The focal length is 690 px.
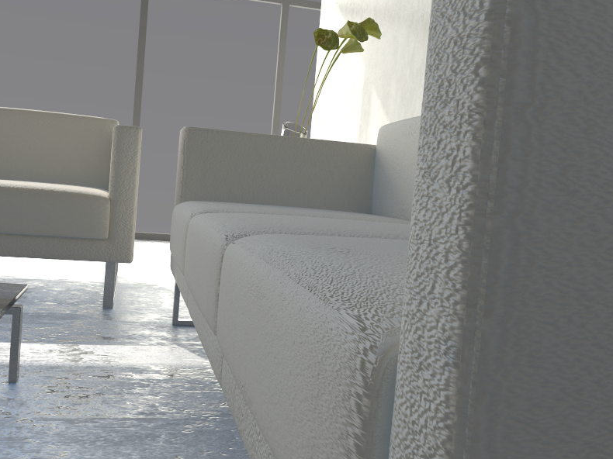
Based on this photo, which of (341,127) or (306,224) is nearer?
(306,224)

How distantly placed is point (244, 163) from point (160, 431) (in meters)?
1.03

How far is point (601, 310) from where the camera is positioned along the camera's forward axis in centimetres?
29

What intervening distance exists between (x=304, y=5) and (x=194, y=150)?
3153 millimetres

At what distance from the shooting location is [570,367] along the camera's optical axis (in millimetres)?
286

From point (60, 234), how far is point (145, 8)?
289 cm

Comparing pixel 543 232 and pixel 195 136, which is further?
pixel 195 136

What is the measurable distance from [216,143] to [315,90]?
1.91 meters

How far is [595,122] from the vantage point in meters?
0.28

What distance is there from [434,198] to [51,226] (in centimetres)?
200

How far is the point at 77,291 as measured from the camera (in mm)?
2483

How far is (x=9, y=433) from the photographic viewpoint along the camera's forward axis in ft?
3.63

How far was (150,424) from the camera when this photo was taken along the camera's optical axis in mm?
1205

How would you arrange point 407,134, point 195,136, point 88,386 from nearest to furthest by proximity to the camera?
point 88,386, point 407,134, point 195,136

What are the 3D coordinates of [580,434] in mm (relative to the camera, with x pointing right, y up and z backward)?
(114, -85, -289)

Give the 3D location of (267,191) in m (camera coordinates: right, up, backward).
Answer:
(-0.12, 0.12, -2.07)

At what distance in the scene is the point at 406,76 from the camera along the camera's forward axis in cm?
255

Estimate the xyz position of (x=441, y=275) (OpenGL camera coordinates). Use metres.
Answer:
(0.06, -0.02, -0.30)

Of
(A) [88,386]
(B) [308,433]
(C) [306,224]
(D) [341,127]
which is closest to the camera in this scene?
(B) [308,433]

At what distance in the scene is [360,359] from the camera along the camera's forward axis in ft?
1.21

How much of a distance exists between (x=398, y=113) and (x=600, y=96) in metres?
2.37

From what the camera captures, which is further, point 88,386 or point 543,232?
point 88,386

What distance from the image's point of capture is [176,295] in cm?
203
